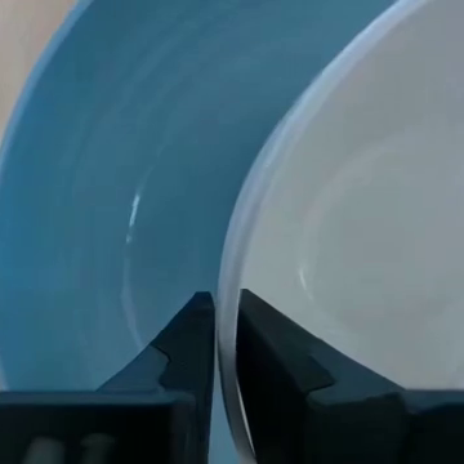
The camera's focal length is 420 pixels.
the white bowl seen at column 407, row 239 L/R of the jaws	right
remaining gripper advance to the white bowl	2cm
